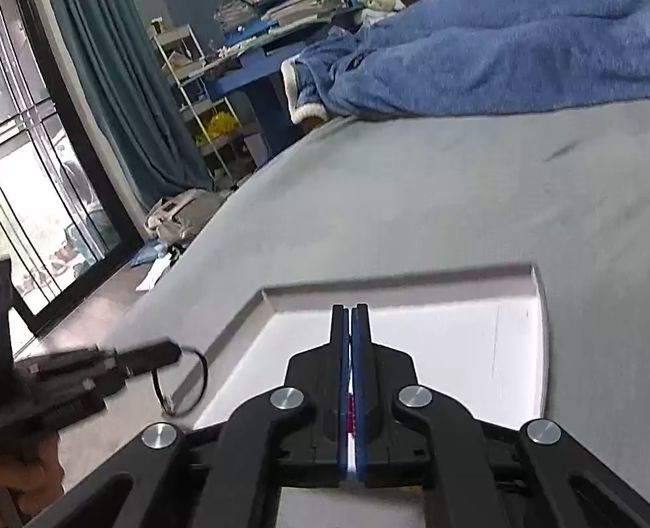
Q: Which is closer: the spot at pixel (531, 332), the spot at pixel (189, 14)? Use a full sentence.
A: Between the spot at pixel (189, 14) and the spot at pixel (531, 332), the nearer to the camera turns out to be the spot at pixel (531, 332).
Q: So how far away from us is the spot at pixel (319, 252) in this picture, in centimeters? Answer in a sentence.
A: The distance between the camera and the spot at pixel (319, 252) comes out to 54.4 centimetres.
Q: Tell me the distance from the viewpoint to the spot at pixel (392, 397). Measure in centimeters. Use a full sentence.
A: The depth at the spot at pixel (392, 397) is 8.3 centimetres.
